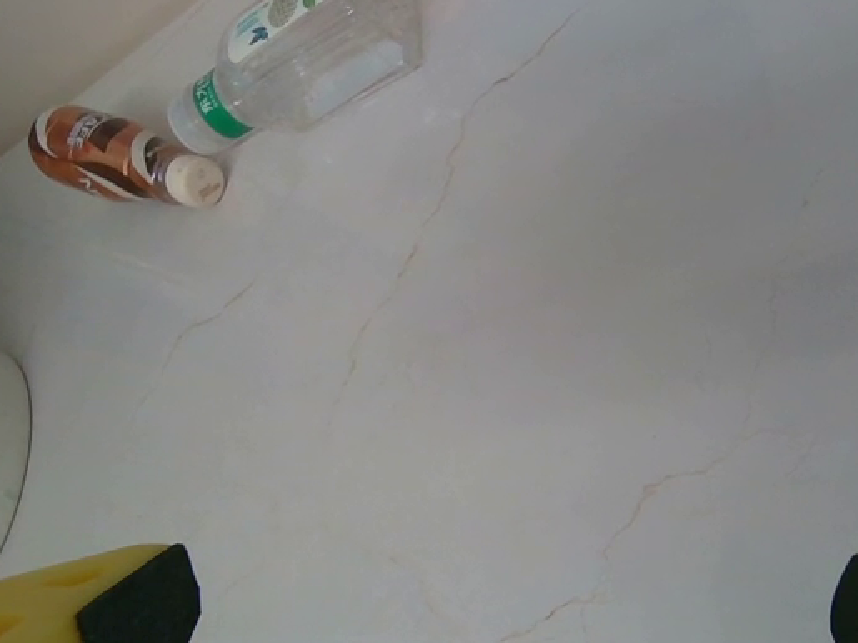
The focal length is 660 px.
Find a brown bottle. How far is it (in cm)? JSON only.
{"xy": [105, 155], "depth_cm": 42.8}
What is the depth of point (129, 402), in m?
0.43
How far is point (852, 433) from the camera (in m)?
0.21
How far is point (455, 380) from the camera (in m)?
0.29
